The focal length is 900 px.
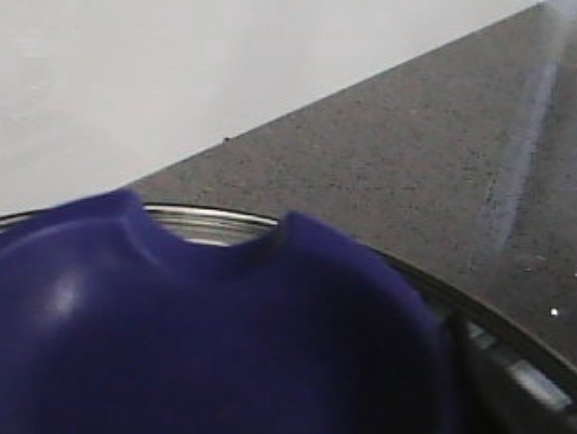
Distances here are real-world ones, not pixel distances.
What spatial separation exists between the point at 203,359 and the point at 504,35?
0.642m

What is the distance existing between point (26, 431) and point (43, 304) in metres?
0.017

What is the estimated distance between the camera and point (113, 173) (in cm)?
49.4

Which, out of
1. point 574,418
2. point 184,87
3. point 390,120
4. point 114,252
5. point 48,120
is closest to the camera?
point 574,418

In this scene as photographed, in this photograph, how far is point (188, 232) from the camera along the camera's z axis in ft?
0.610

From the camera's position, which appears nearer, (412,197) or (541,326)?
(541,326)

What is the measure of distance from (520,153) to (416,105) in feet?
0.244

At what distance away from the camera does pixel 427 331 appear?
113 mm

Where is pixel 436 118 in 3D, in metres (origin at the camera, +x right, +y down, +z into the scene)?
(0.096, -0.065, 0.603)

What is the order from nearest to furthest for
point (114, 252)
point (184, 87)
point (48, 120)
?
point (114, 252), point (48, 120), point (184, 87)

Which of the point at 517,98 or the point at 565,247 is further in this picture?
the point at 517,98

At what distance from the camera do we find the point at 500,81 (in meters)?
0.652

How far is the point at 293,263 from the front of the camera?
0.122 metres

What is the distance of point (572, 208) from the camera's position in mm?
542

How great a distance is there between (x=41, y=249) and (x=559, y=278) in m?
0.415

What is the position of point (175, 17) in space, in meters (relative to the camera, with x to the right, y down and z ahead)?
(-0.059, -0.105, 0.469)

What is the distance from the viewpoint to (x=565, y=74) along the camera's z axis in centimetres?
66.9

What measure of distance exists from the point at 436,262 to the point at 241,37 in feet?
0.539

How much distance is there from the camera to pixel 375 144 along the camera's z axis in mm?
572

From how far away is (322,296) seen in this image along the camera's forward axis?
0.119 m

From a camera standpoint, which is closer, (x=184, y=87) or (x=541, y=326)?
(x=541, y=326)

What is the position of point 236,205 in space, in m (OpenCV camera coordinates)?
(-0.029, -0.007, 0.505)
